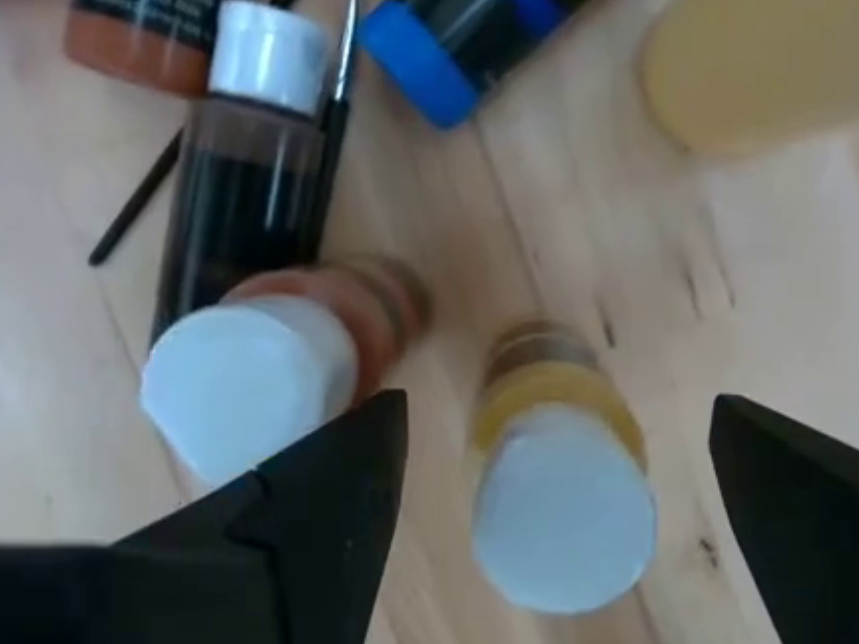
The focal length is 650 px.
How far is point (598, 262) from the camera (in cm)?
18.7
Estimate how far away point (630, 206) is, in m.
0.185
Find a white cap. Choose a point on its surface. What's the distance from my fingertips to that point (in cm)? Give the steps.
Where the fingertips would meet: pixel (562, 417), depth: about 10.9 cm
White cap: pixel (565, 507), depth: about 9.2 cm
Ahead = object depth - fingertip depth = 9.2 - 10.9 = -1.7 cm
Right of the fingertips: about -0.1 cm
Down from the fingertips: about 1.0 cm
Total distance = sqrt(ahead^2 + right^2 + down^2) = sqrt((-1.7)^2 + (-0.1)^2 + 1.0^2) = 2.0 cm
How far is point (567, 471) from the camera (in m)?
0.092
